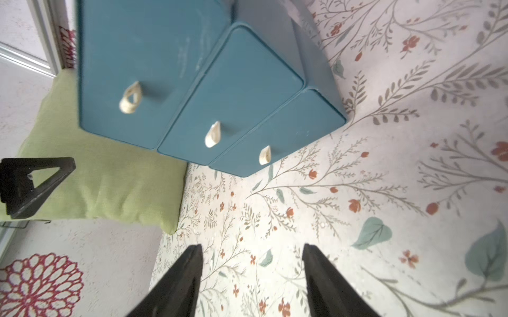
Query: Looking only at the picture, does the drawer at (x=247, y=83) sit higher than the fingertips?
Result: Yes.
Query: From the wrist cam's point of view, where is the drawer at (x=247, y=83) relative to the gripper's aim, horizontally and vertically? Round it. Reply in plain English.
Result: To line the gripper up with the drawer at (x=247, y=83), it should move 0 centimeters left and 7 centimeters up.
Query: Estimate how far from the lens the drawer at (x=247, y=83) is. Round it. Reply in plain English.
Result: Looking through the camera, the drawer at (x=247, y=83) is about 15 centimeters away.
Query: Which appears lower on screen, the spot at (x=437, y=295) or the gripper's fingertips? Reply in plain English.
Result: In the photo, the spot at (x=437, y=295) appears lower than the gripper's fingertips.
